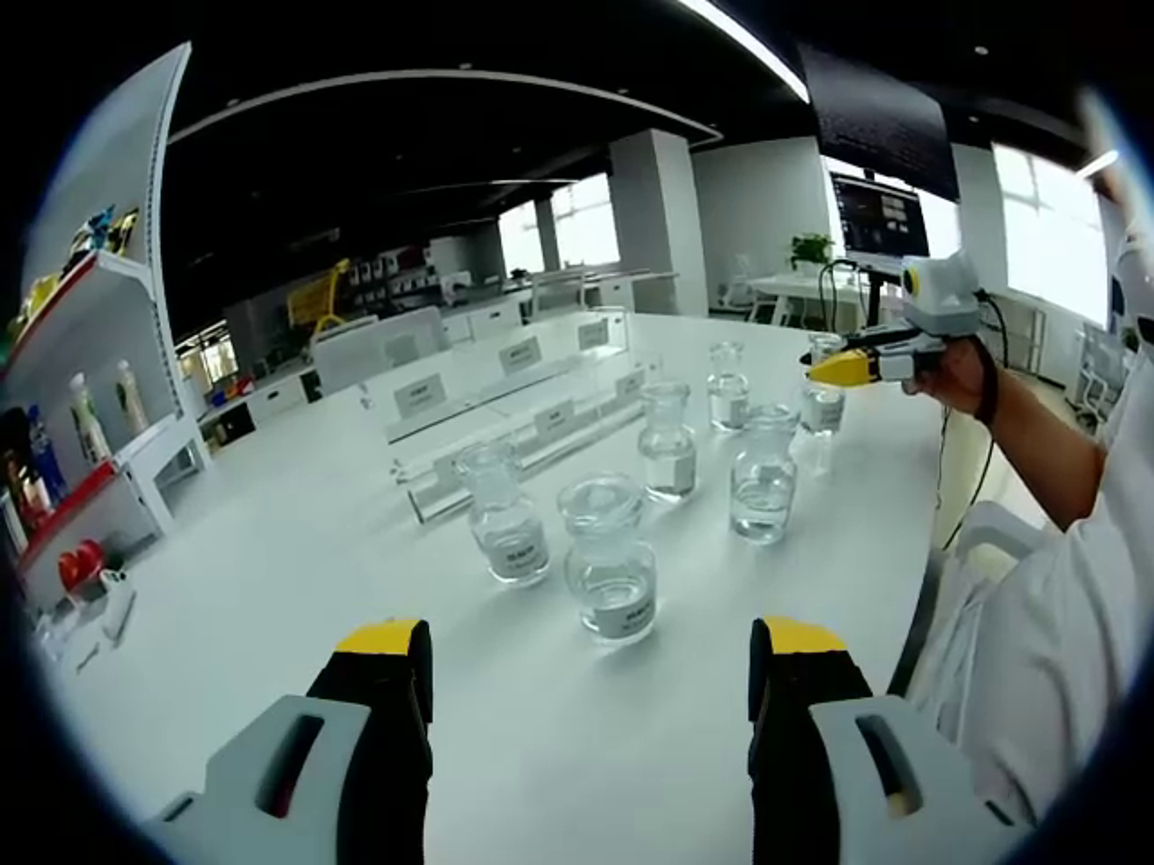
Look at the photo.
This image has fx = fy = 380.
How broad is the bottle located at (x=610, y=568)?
About 4cm
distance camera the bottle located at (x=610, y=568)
About 17cm
